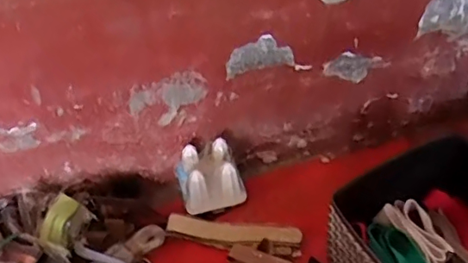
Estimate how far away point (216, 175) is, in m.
1.035
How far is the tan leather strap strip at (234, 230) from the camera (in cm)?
103.5
